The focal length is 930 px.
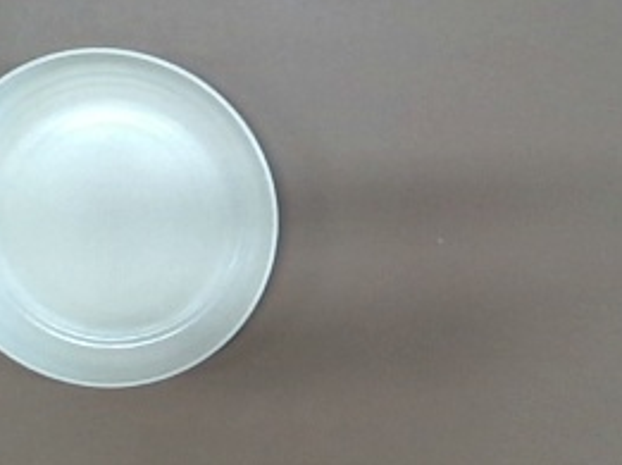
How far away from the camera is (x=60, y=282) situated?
21.68 inches

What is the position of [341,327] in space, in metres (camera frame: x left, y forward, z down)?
(-0.018, 0.572, 0.059)

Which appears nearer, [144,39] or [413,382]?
[144,39]

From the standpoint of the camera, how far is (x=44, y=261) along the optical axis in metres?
0.548

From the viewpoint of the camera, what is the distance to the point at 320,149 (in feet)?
1.802

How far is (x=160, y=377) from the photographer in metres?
0.546

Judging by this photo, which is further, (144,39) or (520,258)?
(520,258)

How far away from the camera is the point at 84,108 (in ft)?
1.745

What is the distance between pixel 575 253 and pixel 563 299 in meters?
0.029

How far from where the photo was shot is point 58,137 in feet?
1.754

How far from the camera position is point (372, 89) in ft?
1.785

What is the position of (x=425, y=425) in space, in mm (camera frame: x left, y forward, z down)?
(-72, 587, 122)

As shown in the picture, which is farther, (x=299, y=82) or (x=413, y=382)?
(x=413, y=382)

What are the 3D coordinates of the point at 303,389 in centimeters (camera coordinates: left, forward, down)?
(0.5, 57.8, 9.8)

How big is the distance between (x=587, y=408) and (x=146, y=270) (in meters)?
0.290

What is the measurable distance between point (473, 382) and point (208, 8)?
0.280 meters

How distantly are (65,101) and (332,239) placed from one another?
177 mm

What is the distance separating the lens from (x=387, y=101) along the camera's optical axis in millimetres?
546

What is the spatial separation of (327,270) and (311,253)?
15 mm

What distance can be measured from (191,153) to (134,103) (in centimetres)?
4.4

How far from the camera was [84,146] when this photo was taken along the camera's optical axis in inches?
21.13
